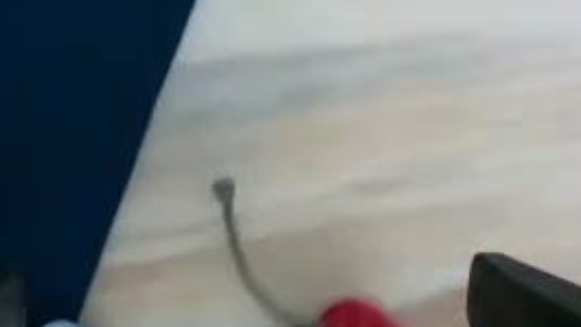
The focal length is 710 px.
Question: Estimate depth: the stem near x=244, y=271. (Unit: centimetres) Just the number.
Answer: 13.2

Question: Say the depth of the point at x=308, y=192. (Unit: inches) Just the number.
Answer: 5.3

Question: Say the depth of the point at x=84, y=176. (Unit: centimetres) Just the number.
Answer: 11.8

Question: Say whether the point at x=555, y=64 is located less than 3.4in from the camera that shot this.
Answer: Nope

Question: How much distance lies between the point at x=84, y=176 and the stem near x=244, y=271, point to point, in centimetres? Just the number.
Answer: 3.5

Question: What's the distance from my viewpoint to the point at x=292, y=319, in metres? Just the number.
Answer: 0.137

